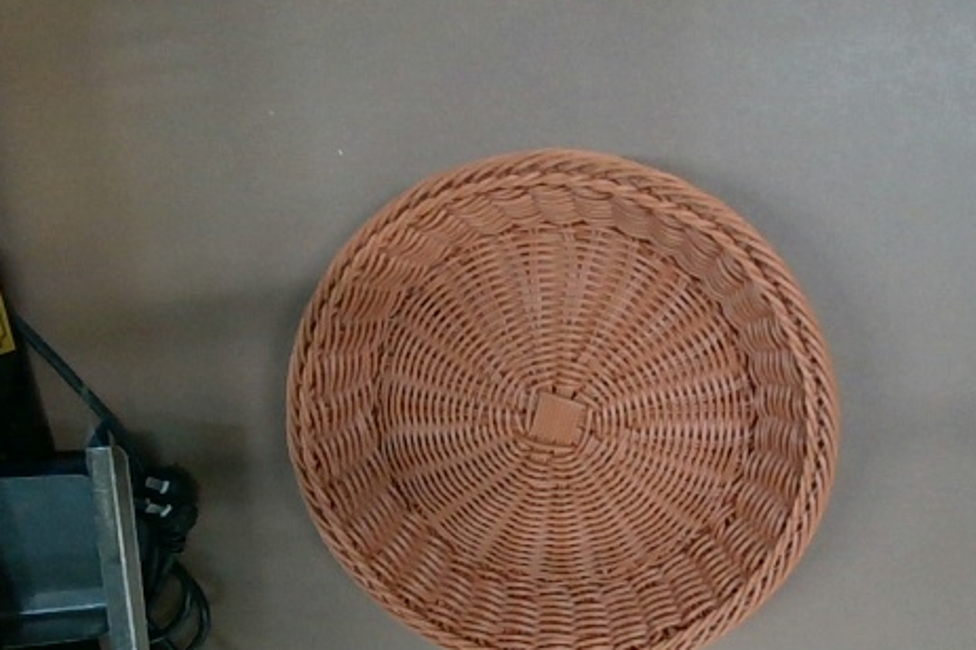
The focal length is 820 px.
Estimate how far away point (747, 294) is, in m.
0.407
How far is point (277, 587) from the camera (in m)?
0.549
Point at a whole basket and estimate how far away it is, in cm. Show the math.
Location: (561, 389)
Edge pixels: (289, 413), (835, 413)
Size in pixels = 835 − 289 = 546 px
Physical size ≈ 28.7 cm
Depth = focal length × physical size / size in pixels = 820 × 28.7 / 546 = 43.1 cm
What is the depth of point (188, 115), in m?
0.459
